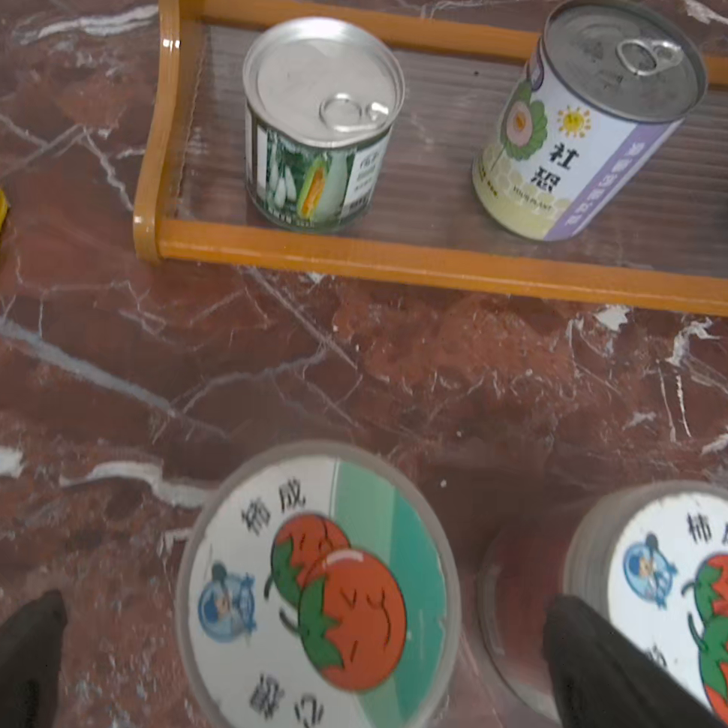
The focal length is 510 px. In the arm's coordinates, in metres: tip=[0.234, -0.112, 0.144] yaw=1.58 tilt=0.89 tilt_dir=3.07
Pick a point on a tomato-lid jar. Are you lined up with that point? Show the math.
Tomato-lid jar: pixel (320, 605)
Going straight down, the gripper lands at: (281, 609)
Error right in the image ≈ 0.011 m
Error up in the image ≈ 0.001 m
Image right, in the arm's axes = (cos(yaw), sin(yaw)) = (cos(1.58), sin(1.58)) = (-0.009, 1.000)
Image up, in the arm's axes = (-sin(yaw), cos(yaw)) = (-1.000, -0.009)
Move = error right × image right + error up × image up = 0.011 × (-0.009, 1.000) + 0.001 × (-1.000, -0.009) = (-0.001, 0.011) m
Target = tip + move = (0.234, -0.112) + (-0.001, 0.011) = (0.233, -0.101) m
Distance to move = √((-0.001)² + 0.011²) = 0.011 m
Lined up (within 0.02 m)? 0.011 < 0.02, so yes
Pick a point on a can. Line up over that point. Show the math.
Can: pixel (615, 76)
Going straight down, the gripper lands at: (281, 609)
Error right in the image ≈ 0.144 m
Error up in the image ≈ 0.199 m
Image right, in the arm's axes = (cos(yaw), sin(yaw)) = (cos(1.58), sin(1.58)) = (-0.009, 1.000)
Image up, in the arm's axes = (-sin(yaw), cos(yaw)) = (-1.000, -0.009)
Move = error right × image right + error up × image up = 0.144 × (-0.009, 1.000) + 0.199 × (-1.000, -0.009) = (-0.200, 0.142) m
Target = tip + move = (0.234, -0.112) + (-0.200, 0.142) = (0.034, 0.030) m
Distance to move = √((-0.200)² + 0.142²) = 0.245 m
Lined up to begin with (within 0.02 m)? 0.245 ≥ 0.02, so no
